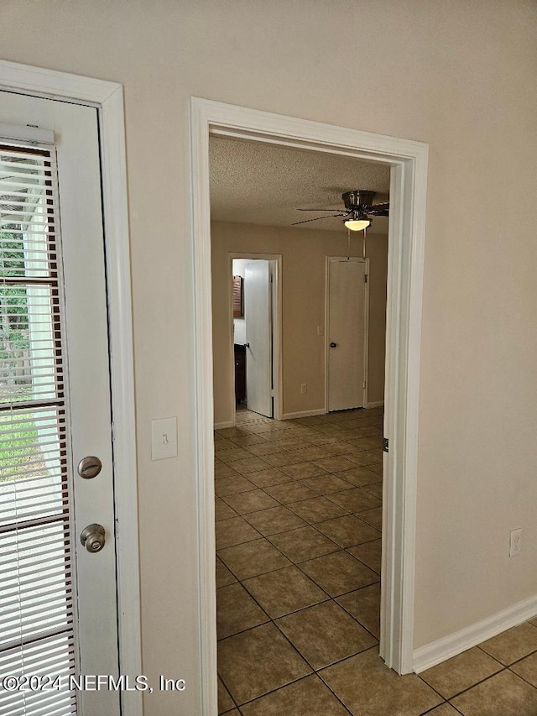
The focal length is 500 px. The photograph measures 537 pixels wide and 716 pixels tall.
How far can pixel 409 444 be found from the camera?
2.02 metres

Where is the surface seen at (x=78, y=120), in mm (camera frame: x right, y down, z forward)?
(-500, -624, 1327)

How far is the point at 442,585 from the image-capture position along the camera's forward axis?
2217mm

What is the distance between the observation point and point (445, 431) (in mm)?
2137

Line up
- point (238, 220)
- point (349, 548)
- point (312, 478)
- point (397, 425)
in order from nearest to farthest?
point (397, 425)
point (349, 548)
point (312, 478)
point (238, 220)

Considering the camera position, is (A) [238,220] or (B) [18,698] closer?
(B) [18,698]

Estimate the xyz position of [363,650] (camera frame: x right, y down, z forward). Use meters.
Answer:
(0.43, 1.33, 2.29)

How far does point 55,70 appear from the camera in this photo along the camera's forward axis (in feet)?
4.18

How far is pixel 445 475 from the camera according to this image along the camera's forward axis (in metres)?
2.17

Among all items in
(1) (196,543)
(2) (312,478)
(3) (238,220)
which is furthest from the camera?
(3) (238,220)

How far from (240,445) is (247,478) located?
987mm

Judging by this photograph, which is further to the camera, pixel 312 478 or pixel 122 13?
pixel 312 478

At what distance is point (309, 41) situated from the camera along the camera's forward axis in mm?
1623

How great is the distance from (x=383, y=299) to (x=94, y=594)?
6334 millimetres

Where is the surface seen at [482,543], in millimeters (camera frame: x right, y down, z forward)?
(990, 856, 2330)

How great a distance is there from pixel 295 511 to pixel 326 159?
2483mm

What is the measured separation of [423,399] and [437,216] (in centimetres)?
73

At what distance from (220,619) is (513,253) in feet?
7.33

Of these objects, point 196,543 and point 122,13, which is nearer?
point 122,13

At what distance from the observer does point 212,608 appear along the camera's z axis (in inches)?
65.3

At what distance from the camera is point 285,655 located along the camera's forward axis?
227cm

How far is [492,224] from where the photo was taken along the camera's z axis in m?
2.15

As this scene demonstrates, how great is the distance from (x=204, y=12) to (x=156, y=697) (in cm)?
208
